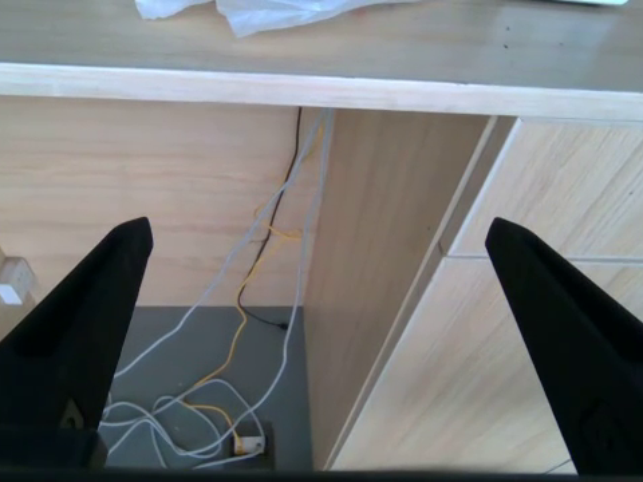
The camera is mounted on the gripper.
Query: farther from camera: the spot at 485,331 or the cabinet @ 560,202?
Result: the spot at 485,331
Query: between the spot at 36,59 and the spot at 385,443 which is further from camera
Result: the spot at 385,443
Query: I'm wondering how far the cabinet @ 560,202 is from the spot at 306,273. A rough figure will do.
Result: about 79 centimeters
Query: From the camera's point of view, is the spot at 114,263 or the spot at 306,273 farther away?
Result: the spot at 306,273
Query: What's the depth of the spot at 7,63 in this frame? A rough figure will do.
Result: about 23 centimeters
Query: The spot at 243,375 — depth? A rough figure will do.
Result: about 108 centimeters
